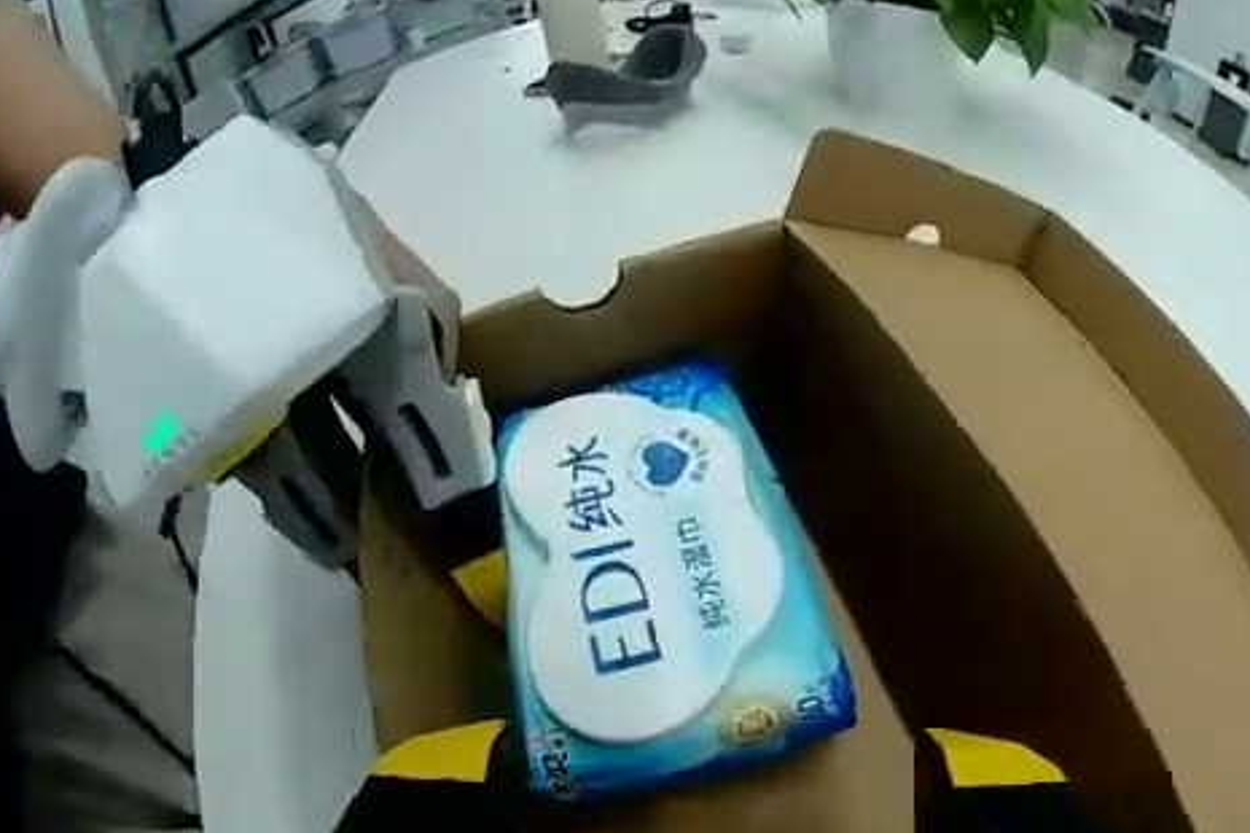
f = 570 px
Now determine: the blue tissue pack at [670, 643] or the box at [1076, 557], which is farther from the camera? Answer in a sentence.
Of the pair the blue tissue pack at [670, 643] and the box at [1076, 557], the one farther out is the blue tissue pack.

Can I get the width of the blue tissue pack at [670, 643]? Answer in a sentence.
The blue tissue pack at [670, 643] has a width of 0.086m.

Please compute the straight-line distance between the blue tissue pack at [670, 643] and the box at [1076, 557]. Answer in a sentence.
The Euclidean distance from the blue tissue pack at [670, 643] to the box at [1076, 557] measures 0.102m.

